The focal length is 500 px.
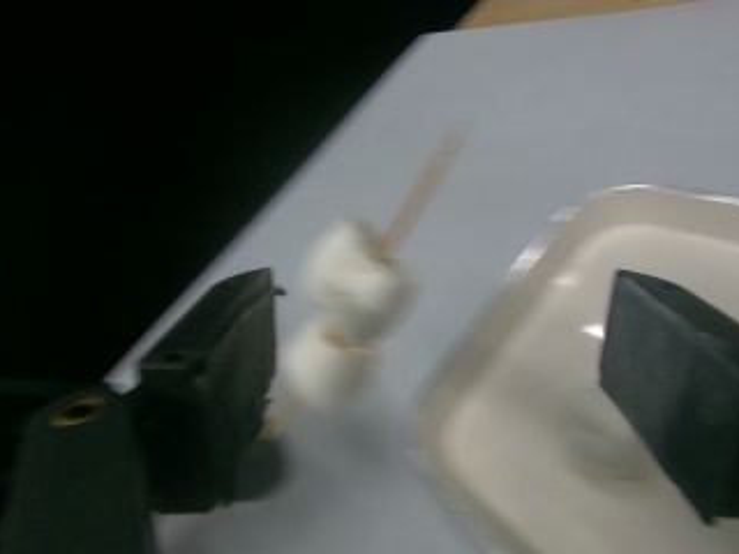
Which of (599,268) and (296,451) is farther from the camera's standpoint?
(296,451)

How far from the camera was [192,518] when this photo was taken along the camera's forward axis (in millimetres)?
276

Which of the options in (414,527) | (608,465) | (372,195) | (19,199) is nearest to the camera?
(608,465)

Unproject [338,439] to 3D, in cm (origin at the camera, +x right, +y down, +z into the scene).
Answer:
(-1.5, 8.0, 24.8)

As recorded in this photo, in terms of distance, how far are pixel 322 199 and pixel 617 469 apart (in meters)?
0.30

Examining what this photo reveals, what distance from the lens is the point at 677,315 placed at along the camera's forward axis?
77 millimetres

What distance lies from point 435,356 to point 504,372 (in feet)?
0.13

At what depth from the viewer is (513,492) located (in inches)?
7.12

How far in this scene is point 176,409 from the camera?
68mm

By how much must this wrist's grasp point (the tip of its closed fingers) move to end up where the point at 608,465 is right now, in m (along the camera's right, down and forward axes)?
(0.068, 0.058, 0.055)

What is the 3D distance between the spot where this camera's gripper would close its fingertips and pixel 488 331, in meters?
0.11

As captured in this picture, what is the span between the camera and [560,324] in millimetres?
210

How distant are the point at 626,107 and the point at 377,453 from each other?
0.737 feet

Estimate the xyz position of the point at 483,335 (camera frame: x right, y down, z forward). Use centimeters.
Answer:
(5.0, 2.5, 21.6)

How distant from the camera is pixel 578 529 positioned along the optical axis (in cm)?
16.1

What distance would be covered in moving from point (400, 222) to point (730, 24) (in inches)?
8.30

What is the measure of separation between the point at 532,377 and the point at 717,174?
0.12 meters

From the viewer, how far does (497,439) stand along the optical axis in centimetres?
19.7

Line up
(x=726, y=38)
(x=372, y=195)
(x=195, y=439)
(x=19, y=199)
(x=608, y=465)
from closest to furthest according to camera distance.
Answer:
1. (x=195, y=439)
2. (x=608, y=465)
3. (x=726, y=38)
4. (x=372, y=195)
5. (x=19, y=199)

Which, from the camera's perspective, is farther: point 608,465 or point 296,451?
point 296,451

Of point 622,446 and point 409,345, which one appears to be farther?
point 409,345

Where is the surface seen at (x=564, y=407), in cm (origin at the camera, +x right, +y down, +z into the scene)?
(7.5, 5.0, 18.8)

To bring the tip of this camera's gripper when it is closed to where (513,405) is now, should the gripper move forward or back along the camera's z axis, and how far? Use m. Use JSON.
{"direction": "forward", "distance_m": 0.090}

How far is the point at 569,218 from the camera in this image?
0.22 meters

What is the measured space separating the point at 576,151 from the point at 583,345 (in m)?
0.12

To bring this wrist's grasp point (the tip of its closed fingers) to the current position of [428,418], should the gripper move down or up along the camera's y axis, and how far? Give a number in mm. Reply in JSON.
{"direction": "down", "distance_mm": 52}

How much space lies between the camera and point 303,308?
33.4 cm
